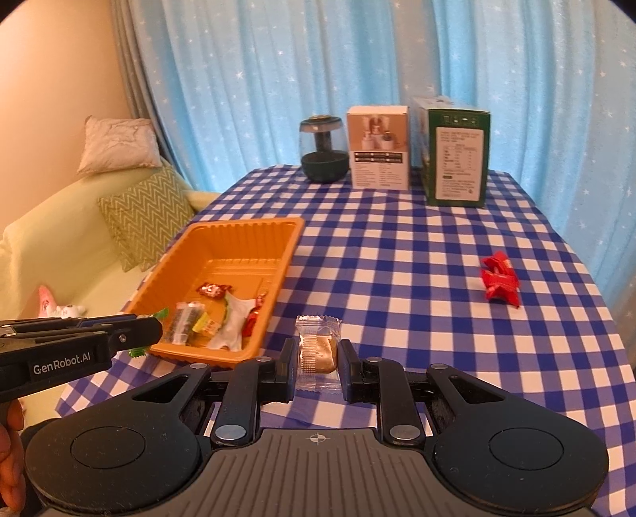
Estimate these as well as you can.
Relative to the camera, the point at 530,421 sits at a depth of 5 centimetres.
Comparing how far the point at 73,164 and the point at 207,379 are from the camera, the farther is the point at 73,164.
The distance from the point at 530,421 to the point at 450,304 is 34 centimetres.
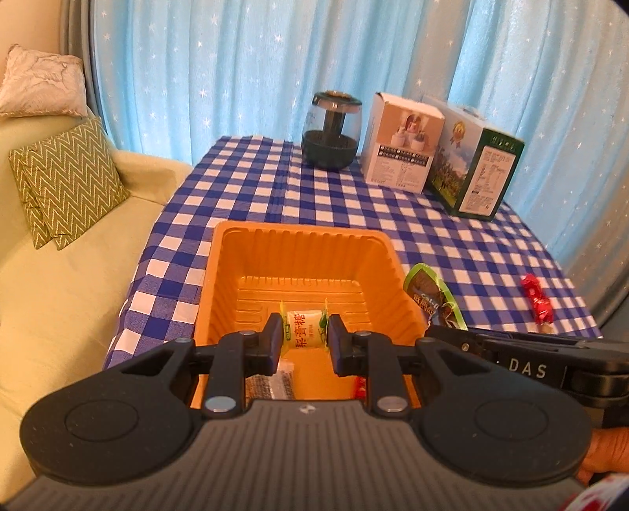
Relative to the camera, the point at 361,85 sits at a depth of 78 centimetres.
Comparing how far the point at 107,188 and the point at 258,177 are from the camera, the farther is the point at 107,188.
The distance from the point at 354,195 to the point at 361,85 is 45 centimetres.
